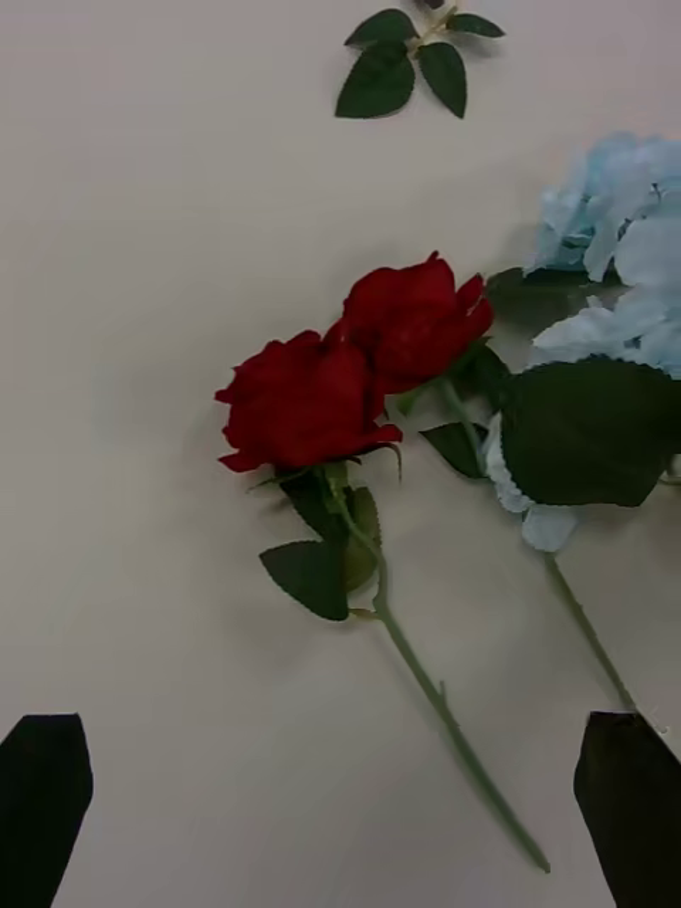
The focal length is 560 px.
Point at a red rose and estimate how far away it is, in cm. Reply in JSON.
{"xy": [305, 399], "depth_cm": 25.0}
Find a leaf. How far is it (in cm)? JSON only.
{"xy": [383, 77], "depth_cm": 37.7}
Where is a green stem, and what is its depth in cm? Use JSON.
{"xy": [439, 701], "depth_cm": 30.0}
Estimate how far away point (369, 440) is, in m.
0.260
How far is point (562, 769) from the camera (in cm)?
31.1
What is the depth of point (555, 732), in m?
0.315
